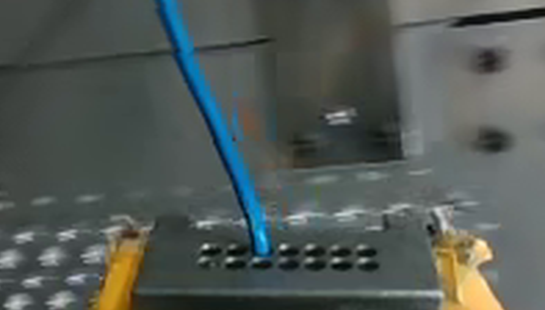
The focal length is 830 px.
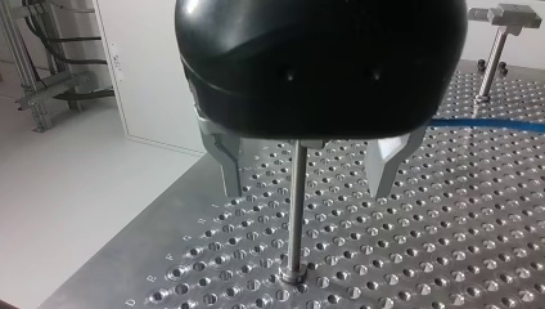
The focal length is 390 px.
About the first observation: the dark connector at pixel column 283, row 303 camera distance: 115 millimeters
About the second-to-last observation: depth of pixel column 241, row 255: 125 millimeters
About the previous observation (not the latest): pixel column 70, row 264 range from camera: 363 millimeters
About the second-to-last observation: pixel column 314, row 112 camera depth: 332 millimeters
